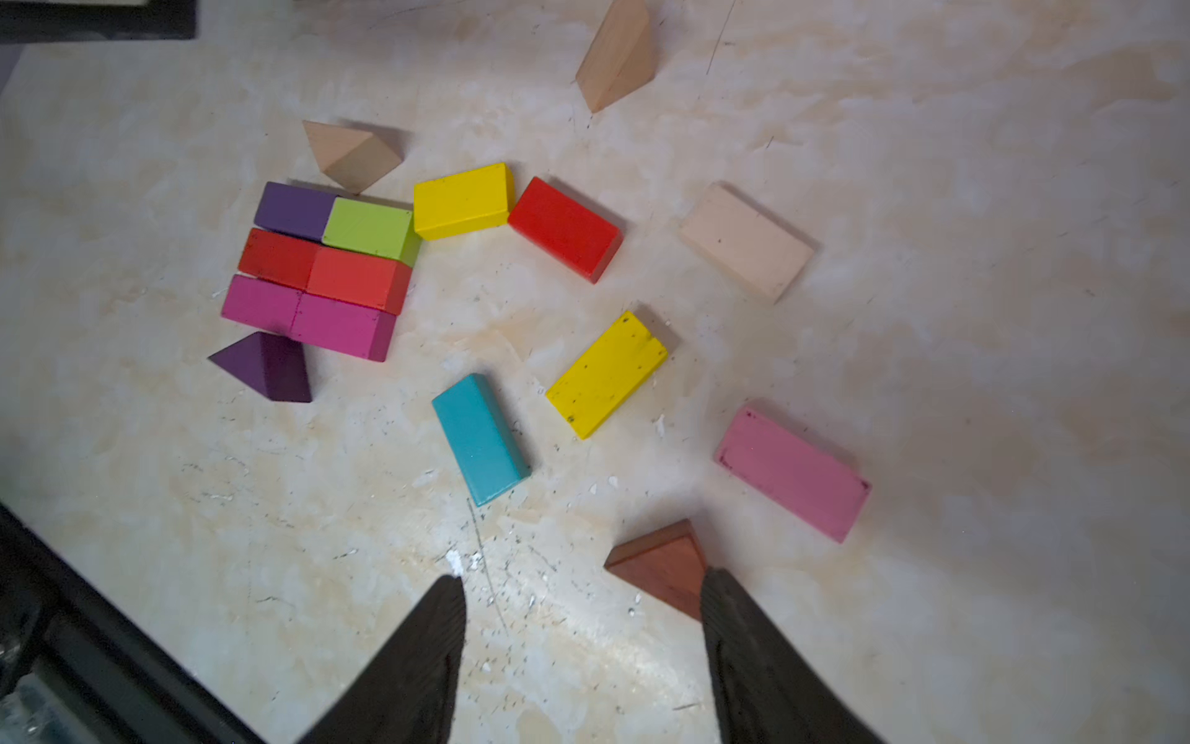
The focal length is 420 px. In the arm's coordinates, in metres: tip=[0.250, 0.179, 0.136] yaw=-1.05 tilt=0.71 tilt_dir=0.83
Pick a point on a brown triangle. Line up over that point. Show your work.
Brown triangle: pixel (663, 564)
Going straight down, the gripper lands at: (645, 516)
Gap right in the image ≈ 0.011 m
Gap up in the image ≈ -0.015 m
Image right, in the arm's axes = (cos(yaw), sin(yaw)) = (cos(-1.05), sin(-1.05)) = (0.498, -0.867)
Image up, in the arm's axes = (-sin(yaw), cos(yaw)) = (0.867, 0.498)
Move = gap right · image right + gap up · image up = 0.011 · (0.498, -0.867) + (-0.015) · (0.867, 0.498) = (-0.008, -0.017) m
Target = tip + move = (0.250, 0.179) + (-0.008, -0.017) = (0.242, 0.162) m
Length of the move = √((-0.008)² + (-0.017)²) = 0.019 m
Already lined up (within 0.02 m)? 0.019 < 0.02, so yes
